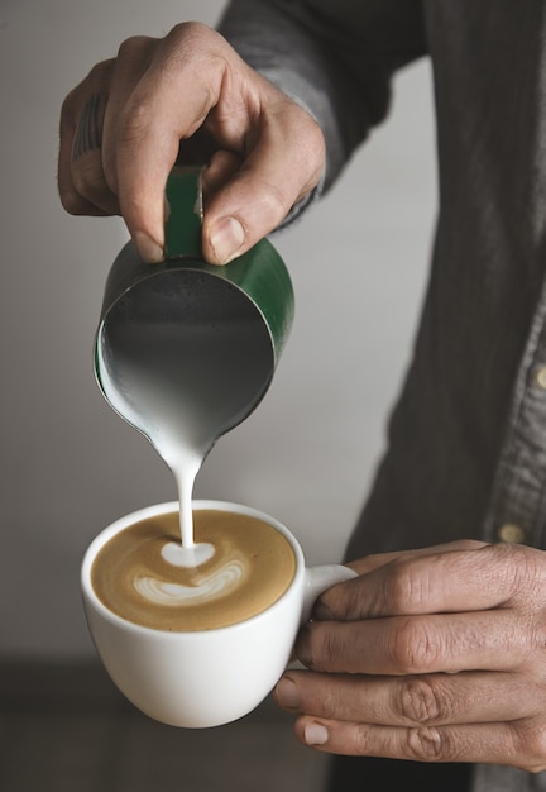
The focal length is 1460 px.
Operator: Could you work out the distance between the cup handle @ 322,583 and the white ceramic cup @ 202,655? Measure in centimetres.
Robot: 7.5 centimetres
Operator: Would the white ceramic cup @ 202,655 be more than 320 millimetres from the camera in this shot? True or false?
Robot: true
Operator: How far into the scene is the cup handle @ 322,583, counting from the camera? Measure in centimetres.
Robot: Roughly 62.6 centimetres from the viewpoint.
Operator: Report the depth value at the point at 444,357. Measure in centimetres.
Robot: About 80.7 centimetres from the camera.
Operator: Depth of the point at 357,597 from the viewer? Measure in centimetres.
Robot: It's roughly 62.0 centimetres from the lens.
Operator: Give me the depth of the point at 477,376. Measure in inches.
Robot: Close to 30.7 inches.
